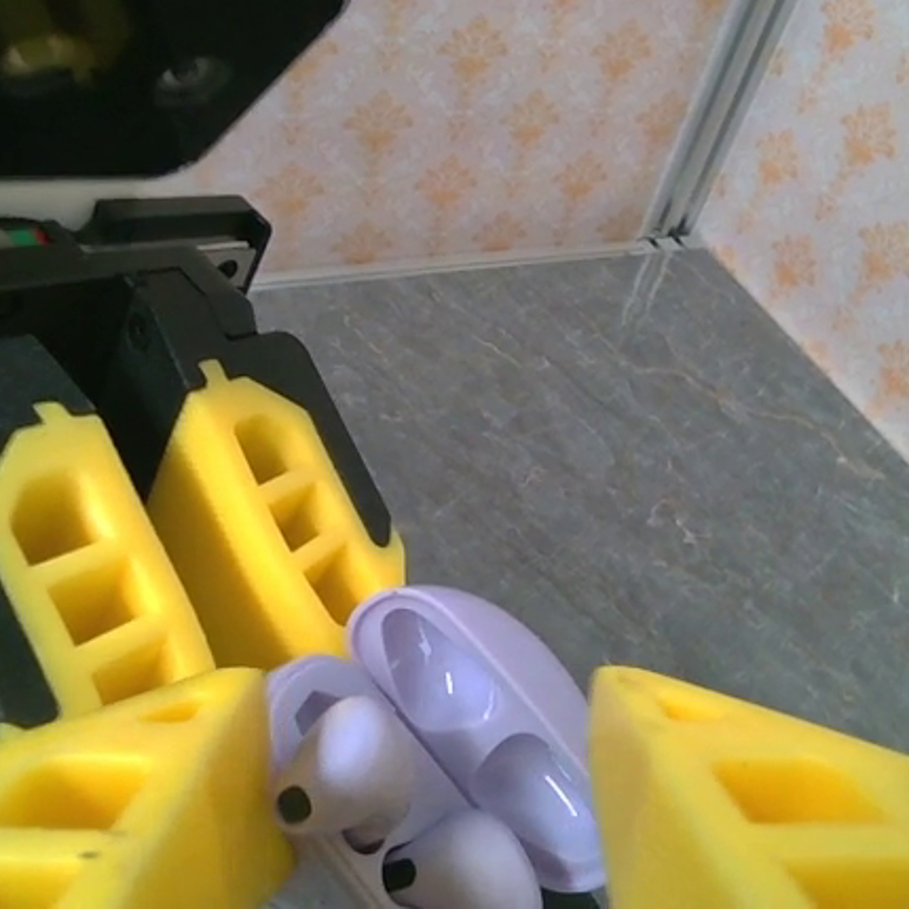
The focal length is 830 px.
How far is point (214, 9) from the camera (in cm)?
8.3
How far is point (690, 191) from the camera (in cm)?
82.9
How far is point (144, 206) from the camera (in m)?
0.145
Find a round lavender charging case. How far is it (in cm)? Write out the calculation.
Location: (476, 685)
Edge pixels: (447, 772), (569, 675)
Apparent span = √((569 − 447)² + (772 − 675)²) = 156 px
Real span ≈ 2.1 cm
Depth = focal length × real span / apparent span = 830 × 2.1 / 156 = 11.2 cm
